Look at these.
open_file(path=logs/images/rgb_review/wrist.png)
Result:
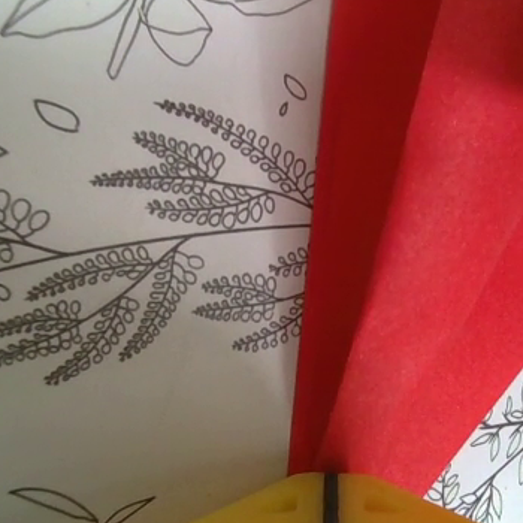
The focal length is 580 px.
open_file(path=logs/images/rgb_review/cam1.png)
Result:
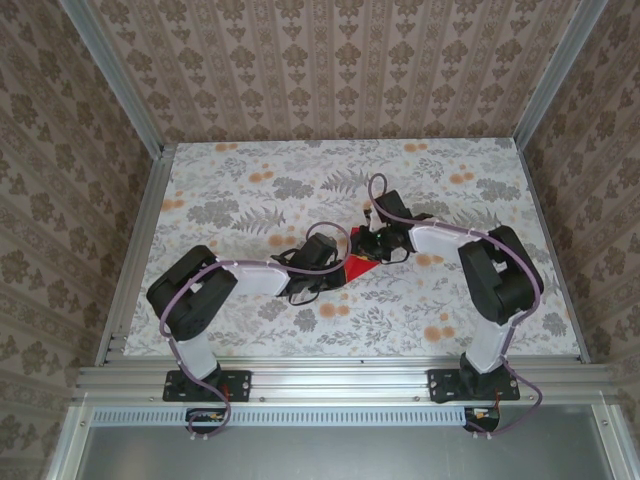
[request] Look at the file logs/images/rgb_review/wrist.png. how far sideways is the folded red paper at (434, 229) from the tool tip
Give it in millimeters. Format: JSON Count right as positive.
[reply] {"right_mm": 17}
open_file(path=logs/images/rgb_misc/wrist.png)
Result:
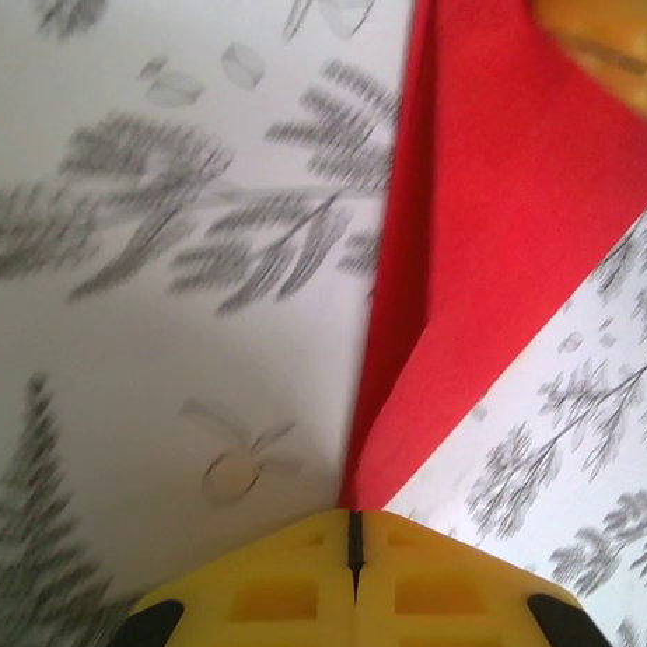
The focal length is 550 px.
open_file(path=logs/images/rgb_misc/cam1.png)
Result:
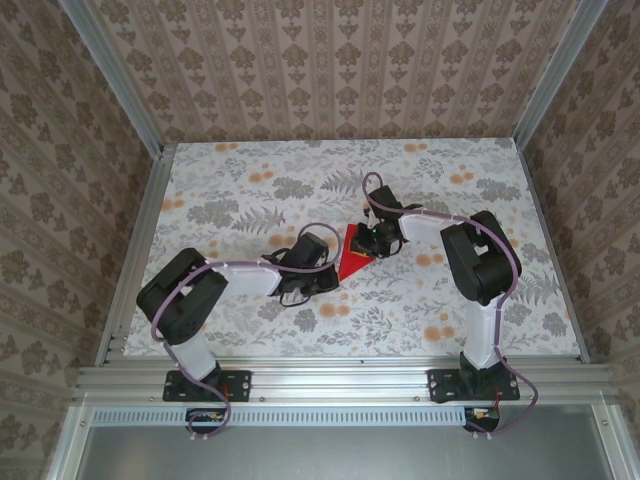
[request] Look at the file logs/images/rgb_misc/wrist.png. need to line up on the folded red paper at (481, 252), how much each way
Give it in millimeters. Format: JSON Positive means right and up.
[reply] {"right_mm": 24, "up_mm": 41}
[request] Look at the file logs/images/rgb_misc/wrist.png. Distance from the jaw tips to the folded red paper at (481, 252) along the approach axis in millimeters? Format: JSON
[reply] {"estimate_mm": 31}
